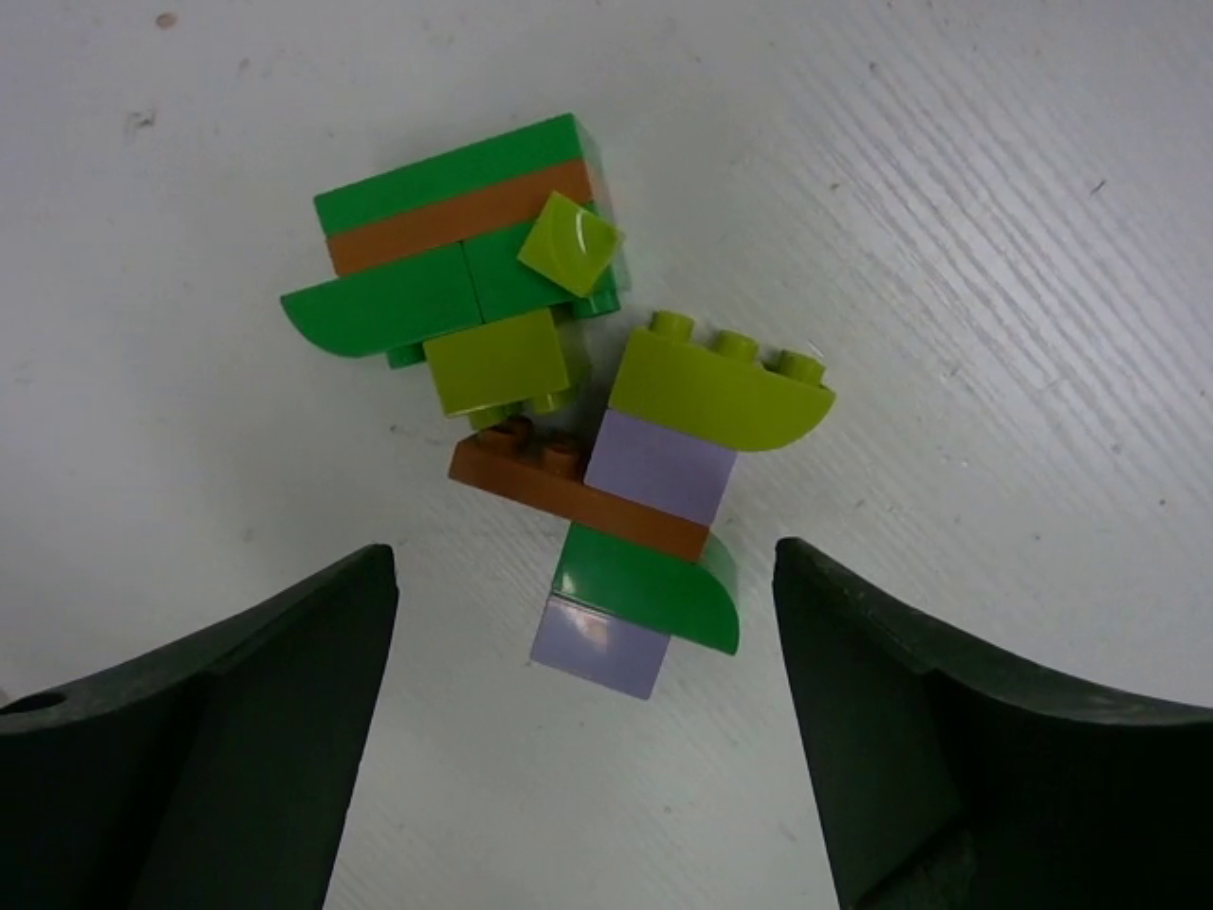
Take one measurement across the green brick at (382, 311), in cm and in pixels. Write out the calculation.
Real span ≈ 1.9 cm
Opposite edges: (370, 269), (394, 349)
Apparent span = sqrt((394 - 370)^2 + (349 - 269)^2) = 84 px
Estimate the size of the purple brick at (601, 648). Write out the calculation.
Real span ≈ 3.2 cm
Opposite edges: (539, 625), (658, 669)
Apparent span = sqrt((658 - 539)^2 + (669 - 625)^2) = 127 px
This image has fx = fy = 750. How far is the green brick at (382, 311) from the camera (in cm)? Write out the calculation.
Distance = focal length * real span / apparent span = 750 * 1.9 / 84 = 17.0 cm
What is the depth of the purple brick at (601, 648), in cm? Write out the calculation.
Distance = focal length * real span / apparent span = 750 * 3.2 / 127 = 18.9 cm
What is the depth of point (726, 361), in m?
0.168
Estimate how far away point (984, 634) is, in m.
0.202
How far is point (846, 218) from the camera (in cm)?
18.6
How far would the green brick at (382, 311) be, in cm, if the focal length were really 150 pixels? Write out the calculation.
Distance = focal length * real span / apparent span = 150 * 1.9 / 84 = 3.4 cm
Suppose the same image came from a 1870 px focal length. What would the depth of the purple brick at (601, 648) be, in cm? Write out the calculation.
Distance = focal length * real span / apparent span = 1870 * 3.2 / 127 = 47.1 cm
